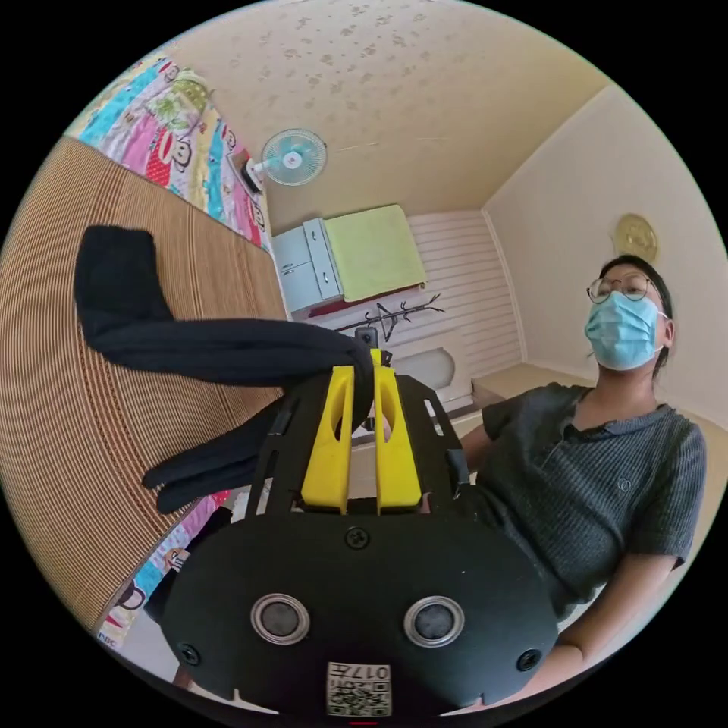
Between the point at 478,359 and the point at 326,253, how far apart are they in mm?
2484

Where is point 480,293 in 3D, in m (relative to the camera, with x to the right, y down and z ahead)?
(1.605, -1.093, 2.672)

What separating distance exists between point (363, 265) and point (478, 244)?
176.7 centimetres

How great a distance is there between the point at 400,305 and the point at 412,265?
1.766 feet

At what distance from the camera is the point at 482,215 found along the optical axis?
2406 millimetres

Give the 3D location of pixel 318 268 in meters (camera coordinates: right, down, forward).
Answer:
(-0.530, -1.106, 2.149)

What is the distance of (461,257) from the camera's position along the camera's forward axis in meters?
2.557

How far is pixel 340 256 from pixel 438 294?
4.500ft

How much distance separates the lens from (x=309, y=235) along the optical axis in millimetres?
2060

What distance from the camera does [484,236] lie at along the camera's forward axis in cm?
248.8

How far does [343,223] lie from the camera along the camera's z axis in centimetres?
214.5

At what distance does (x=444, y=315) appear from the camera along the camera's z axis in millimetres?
2746

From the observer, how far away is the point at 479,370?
9.574ft

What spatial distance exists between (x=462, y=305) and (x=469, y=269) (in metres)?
0.543

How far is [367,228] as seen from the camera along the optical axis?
2183mm

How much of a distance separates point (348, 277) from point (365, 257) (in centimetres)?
31.2

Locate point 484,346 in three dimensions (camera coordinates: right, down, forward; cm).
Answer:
(170.9, -35.1, 284.3)

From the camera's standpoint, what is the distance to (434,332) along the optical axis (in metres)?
2.805
